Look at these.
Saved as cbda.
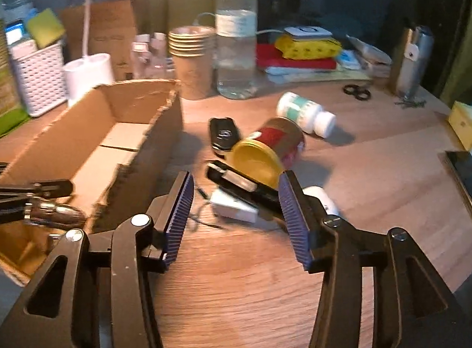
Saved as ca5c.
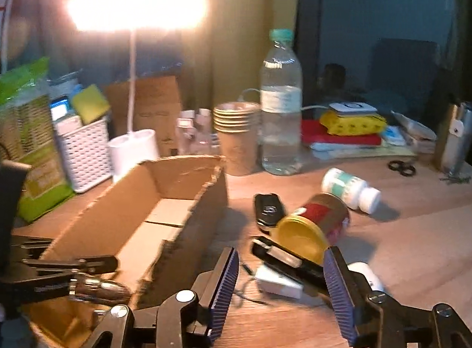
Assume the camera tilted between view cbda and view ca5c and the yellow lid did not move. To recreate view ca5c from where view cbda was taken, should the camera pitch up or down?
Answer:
up
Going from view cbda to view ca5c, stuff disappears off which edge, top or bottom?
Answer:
bottom
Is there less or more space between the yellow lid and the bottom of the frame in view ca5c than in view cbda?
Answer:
less
